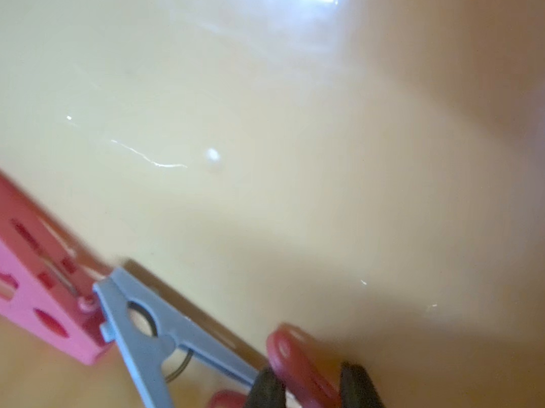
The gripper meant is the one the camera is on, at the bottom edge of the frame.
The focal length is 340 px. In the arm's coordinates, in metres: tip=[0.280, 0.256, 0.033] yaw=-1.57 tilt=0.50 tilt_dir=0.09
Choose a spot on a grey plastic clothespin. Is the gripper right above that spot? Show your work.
Grey plastic clothespin: at (145, 342)
Where the gripper would land: (314, 387)
Error right in the image ≈ -0.048 m
Error up in the image ≈ 0.010 m
Image right, in the arm's axes = (cos(yaw), sin(yaw)) = (cos(-1.57), sin(-1.57)) = (0.001, -1.000)
Image up, in the arm's axes = (-sin(yaw), cos(yaw)) = (1.000, 0.001)
Move = error right · image right + error up · image up = -0.048 · (0.001, -1.000) + 0.010 · (1.000, 0.001) = (0.010, 0.048) m
New position = tip + move = (0.280, 0.256) + (0.010, 0.048) = (0.290, 0.304) m
Distance to move = √(0.010² + 0.048²) = 0.049 m
Lined up (within 0.02 m)? 0.049 ≥ 0.02, so no
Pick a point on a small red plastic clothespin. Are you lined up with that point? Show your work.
Small red plastic clothespin: at (294, 342)
Where the gripper would land: (314, 387)
Error right in the image ≈ -0.005 m
Error up in the image ≈ 0.011 m
Image right, in the arm's axes = (cos(yaw), sin(yaw)) = (cos(-1.57), sin(-1.57)) = (0.001, -1.000)
Image up, in the arm's axes = (-sin(yaw), cos(yaw)) = (1.000, 0.001)
Move = error right · image right + error up · image up = -0.005 · (0.001, -1.000) + 0.011 · (1.000, 0.001) = (0.011, 0.005) m
New position = tip + move = (0.280, 0.256) + (0.011, 0.005) = (0.291, 0.261) m
Distance to move = √(0.011² + 0.005²) = 0.012 m
Lined up (within 0.02 m)? 0.012 < 0.02, so yes
